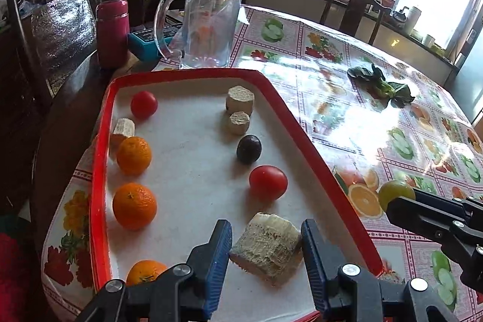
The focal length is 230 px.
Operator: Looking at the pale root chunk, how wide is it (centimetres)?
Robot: 2.6 centimeters
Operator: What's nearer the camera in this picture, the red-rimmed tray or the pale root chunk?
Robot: The pale root chunk
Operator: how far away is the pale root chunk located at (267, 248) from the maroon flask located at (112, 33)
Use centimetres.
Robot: 43.9 centimeters
